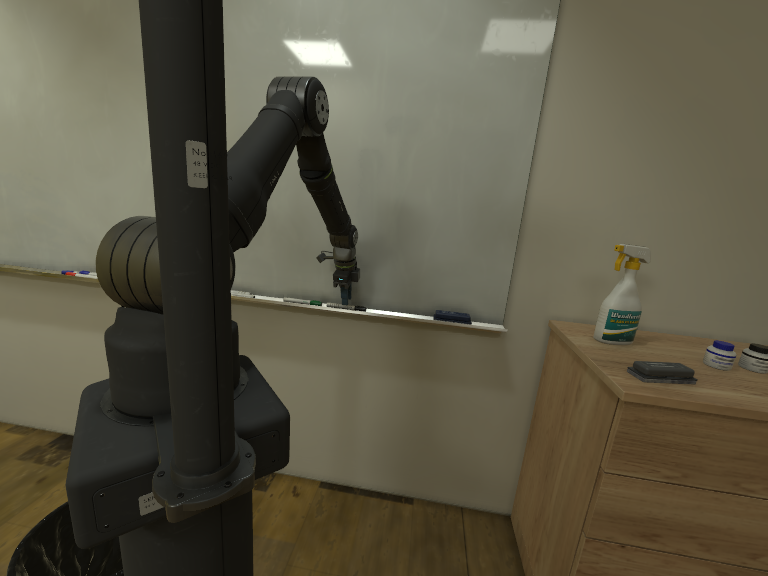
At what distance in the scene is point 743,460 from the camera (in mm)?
680

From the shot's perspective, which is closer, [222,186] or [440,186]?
[222,186]

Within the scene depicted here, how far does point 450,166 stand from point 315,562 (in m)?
1.315

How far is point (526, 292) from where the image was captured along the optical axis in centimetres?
110.0

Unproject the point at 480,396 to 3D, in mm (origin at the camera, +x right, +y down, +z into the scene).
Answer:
(344, 387, 1205)

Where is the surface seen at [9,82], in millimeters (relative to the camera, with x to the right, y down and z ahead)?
(-1298, -712, 1172)

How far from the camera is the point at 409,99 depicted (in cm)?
101.0

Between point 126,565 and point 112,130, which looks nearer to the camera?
point 126,565

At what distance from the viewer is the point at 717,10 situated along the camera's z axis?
87.0cm

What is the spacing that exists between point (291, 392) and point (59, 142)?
121.9 cm

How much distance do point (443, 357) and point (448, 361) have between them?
2.3cm

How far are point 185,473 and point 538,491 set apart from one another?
1108 mm

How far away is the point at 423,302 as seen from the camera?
3.764 ft

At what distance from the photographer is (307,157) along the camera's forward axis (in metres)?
0.744

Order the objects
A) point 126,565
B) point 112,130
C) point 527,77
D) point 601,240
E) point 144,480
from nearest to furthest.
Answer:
point 144,480, point 126,565, point 527,77, point 601,240, point 112,130

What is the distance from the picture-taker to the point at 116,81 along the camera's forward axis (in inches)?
44.09

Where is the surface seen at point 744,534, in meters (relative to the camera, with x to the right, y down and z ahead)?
(0.763, 0.522, 0.715)

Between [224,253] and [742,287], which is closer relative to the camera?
[224,253]

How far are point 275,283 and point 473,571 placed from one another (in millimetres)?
1154

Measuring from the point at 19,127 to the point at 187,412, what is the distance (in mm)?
1606

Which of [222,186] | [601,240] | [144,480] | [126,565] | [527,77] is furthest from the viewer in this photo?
[601,240]

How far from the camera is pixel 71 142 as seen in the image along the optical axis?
119.1cm

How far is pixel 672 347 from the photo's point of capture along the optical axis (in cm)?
94.0
